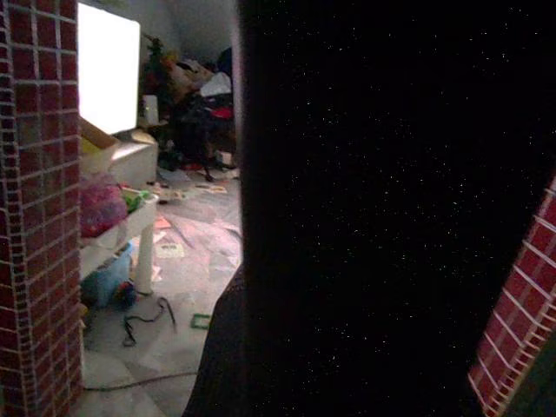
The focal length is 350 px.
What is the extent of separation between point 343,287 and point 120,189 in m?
1.06

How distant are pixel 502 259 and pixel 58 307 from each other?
859 mm

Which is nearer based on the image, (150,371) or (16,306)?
(16,306)

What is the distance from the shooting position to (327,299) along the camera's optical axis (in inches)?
2.42

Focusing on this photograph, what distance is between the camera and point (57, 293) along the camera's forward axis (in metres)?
0.72

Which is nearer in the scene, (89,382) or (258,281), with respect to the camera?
(258,281)

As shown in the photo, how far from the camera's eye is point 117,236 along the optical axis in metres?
1.00

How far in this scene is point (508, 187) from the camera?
0.06 m

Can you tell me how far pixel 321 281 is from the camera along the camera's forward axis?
0.198 feet

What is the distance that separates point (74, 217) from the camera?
2.352 ft

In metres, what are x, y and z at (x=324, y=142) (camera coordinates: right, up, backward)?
(0.007, 0.010, -0.054)

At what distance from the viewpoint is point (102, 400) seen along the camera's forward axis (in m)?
0.95

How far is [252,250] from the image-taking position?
0.200 ft

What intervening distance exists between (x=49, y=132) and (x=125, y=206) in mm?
454

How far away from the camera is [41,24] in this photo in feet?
1.72

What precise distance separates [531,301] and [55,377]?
3.172 feet

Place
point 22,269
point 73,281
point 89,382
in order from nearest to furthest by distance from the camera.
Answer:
point 22,269 < point 73,281 < point 89,382

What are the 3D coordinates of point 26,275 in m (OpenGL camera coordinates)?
(-0.436, -0.120, -0.615)

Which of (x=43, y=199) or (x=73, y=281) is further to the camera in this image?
(x=73, y=281)

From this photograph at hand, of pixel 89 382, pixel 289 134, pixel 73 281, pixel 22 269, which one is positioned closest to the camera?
pixel 289 134

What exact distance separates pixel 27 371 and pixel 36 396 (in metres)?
0.09

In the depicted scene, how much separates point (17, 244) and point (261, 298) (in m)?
0.67

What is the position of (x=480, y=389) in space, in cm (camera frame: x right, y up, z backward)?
(39.6, -35.7, -69.3)
